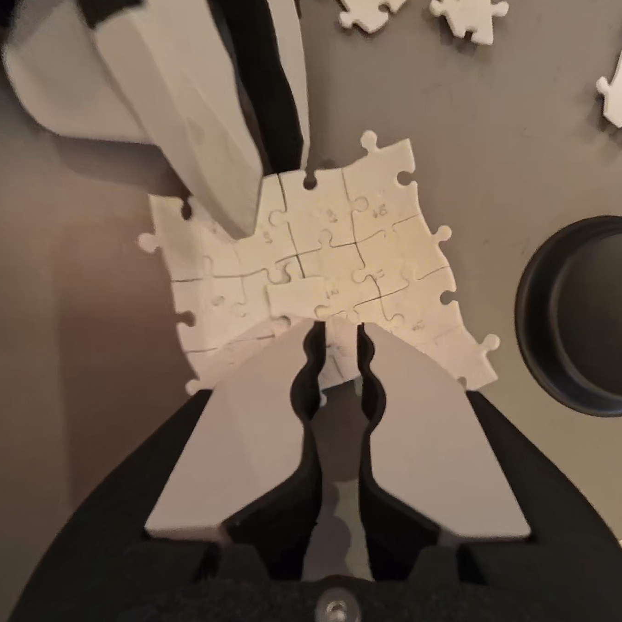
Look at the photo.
Okay, how far behind point <409, 350> does point <519, 332> sit in inches?
Roughly 2.0 inches farther from the camera.
Looking at this photo, what's the depth of point <166, 56> in inches?
The depth is 3.5 inches.
How distant is point <10, 353> from point <260, 547> in inches?
Just about 5.7 inches.
For the log: distance between point <166, 56> and point <519, 332> in inches?
Close to 6.1 inches.
